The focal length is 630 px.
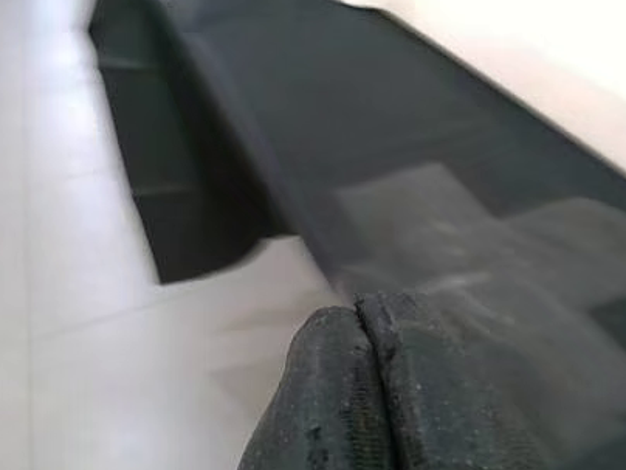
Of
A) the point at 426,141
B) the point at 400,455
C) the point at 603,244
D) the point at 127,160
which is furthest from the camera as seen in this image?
the point at 127,160

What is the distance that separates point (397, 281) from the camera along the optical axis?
0.243 meters

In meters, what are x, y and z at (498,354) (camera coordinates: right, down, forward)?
(0.064, 0.041, 0.214)

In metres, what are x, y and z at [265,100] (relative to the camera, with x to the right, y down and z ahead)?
(-0.026, -0.075, 0.357)

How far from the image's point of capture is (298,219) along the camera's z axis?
0.278 metres

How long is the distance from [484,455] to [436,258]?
0.193m

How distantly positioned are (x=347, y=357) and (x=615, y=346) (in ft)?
0.558

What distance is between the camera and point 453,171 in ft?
0.968

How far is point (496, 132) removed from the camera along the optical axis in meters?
0.318

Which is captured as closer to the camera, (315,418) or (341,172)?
(315,418)

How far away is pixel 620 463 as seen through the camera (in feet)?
0.592

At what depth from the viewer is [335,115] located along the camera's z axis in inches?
13.36

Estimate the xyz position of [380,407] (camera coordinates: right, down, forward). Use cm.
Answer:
(0.8, 1.9, 7.0)

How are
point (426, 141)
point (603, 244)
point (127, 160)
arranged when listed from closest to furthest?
1. point (603, 244)
2. point (426, 141)
3. point (127, 160)

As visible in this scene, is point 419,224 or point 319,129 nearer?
point 419,224

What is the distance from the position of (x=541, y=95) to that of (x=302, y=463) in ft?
0.951

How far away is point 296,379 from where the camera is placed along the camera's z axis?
7.7 cm

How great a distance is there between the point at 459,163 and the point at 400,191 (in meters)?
0.035

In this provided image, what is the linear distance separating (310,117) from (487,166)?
0.098 metres

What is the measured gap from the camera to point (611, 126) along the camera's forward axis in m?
0.279

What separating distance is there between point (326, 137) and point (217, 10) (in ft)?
0.635

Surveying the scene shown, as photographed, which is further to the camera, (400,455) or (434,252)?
(434,252)

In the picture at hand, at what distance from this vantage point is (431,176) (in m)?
0.293
